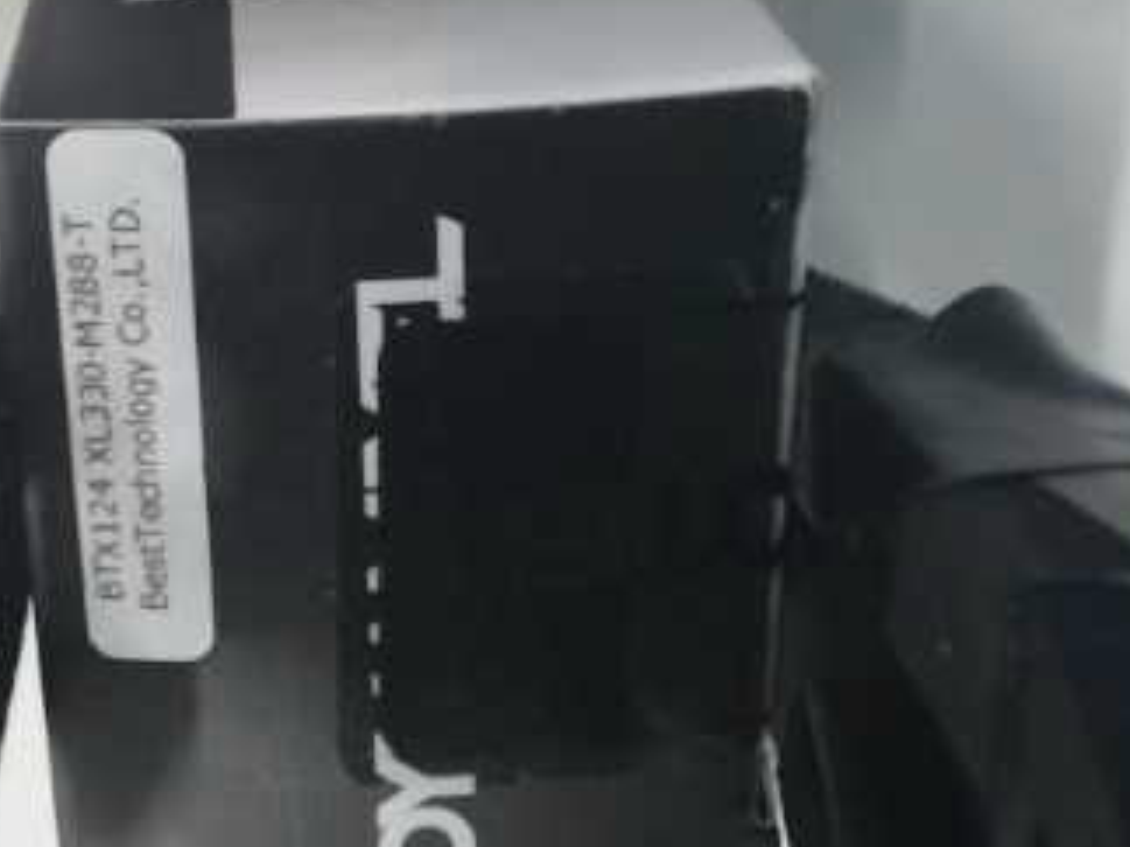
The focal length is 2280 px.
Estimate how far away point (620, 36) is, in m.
0.123
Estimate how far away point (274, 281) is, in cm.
11.7
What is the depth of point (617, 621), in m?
0.126
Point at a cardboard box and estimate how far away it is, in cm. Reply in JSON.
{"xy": [400, 194], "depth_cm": 11.5}
